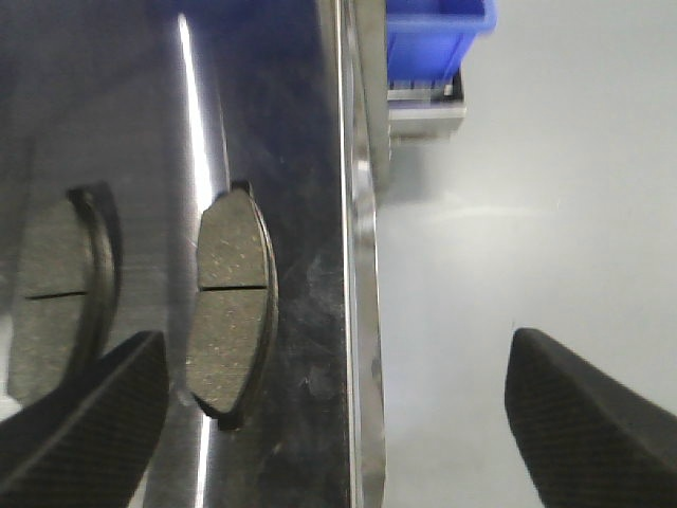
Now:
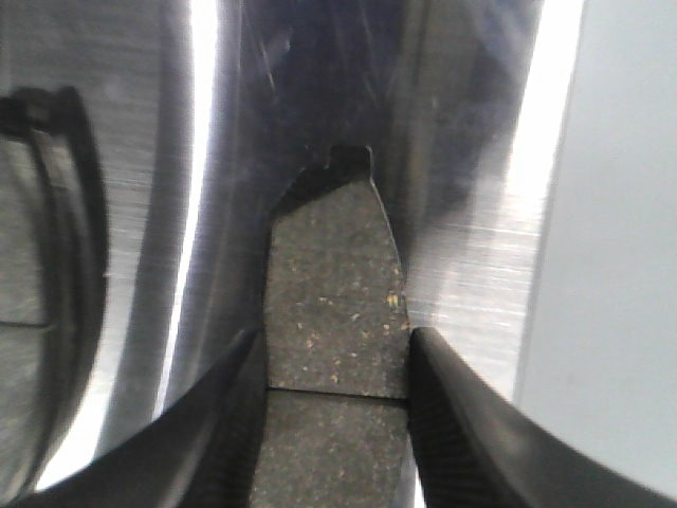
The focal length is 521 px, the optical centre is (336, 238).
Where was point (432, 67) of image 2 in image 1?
[261, 137]
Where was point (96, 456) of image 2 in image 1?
hidden
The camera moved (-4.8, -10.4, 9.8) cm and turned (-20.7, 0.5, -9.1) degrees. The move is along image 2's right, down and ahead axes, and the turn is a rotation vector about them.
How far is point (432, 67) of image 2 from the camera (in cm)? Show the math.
Match in image 1: (261, 137)
Lens distortion: small
With the camera's turn undone = (261, 137) rotated by (20.7, -0.5, 9.1) degrees = (280, -97)
Shift in y = -97 - 67 = -164 px
Pixels from centre = -97 - 238 = -335 px
Depth = (focal length * move down - pixels from centre * move ahead) / shift = (521 * (-10.4) - (-335) * 9.8) / (-164) = (-5418.4 - (-3283)) / (-164) = -2135.4 / (-164) = 13.0 cm
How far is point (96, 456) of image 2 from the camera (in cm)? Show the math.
Match in image 1: hidden, so can't triangulate
Estimated depth: about 14.7 cm
